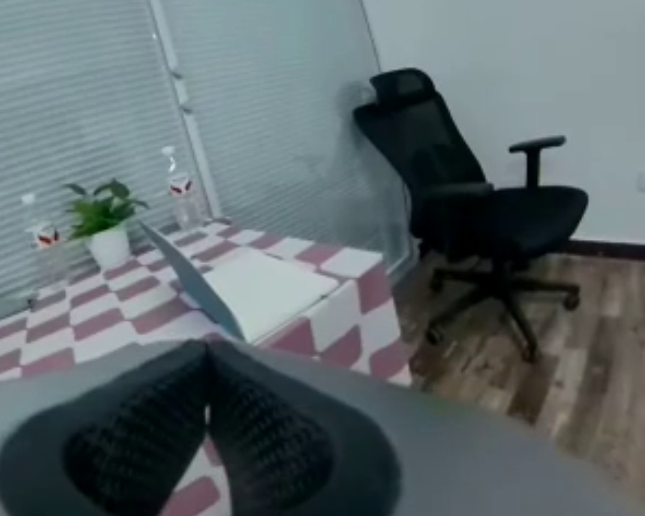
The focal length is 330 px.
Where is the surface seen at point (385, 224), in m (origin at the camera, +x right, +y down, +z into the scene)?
(0.328, -0.167, 1.769)

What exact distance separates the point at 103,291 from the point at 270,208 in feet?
2.229

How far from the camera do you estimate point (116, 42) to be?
630 millimetres

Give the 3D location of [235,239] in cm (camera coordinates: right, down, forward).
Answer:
(-18.5, -3.7, 70.1)

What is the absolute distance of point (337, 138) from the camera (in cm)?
136.9

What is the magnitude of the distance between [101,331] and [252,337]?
258mm

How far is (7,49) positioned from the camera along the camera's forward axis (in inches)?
16.91

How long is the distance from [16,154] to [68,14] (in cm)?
40.6

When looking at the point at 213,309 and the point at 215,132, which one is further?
the point at 215,132

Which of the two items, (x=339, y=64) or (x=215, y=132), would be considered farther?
(x=339, y=64)

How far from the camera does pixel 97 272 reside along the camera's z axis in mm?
663

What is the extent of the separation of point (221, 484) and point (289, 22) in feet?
4.462

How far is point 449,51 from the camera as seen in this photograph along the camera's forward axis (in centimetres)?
141.1

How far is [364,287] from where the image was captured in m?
0.492

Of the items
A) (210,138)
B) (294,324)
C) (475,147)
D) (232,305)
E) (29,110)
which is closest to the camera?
(294,324)

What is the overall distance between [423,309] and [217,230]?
3.805 feet

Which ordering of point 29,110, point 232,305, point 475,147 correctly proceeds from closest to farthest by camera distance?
point 232,305, point 29,110, point 475,147

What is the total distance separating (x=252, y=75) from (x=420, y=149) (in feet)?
2.658

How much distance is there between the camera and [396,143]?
4.598ft

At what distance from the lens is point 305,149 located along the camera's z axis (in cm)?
123.1

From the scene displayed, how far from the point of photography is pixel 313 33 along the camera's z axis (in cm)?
117.6

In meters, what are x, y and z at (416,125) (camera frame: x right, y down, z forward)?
(0.448, -0.570, 1.463)

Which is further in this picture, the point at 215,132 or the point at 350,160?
the point at 350,160
